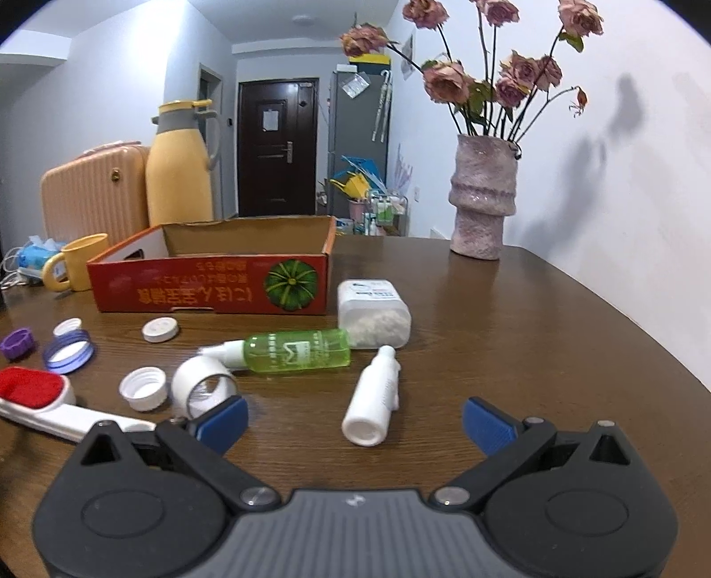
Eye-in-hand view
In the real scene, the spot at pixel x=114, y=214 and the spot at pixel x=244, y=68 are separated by 15.6 ft, point to point.
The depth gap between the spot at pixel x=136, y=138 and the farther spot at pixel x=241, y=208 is 8.2 ft.
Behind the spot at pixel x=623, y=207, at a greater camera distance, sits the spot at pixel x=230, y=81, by 10.1 ft.
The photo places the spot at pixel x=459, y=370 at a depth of 1.0 ft.
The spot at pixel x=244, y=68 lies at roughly 11.7 ft from the camera.
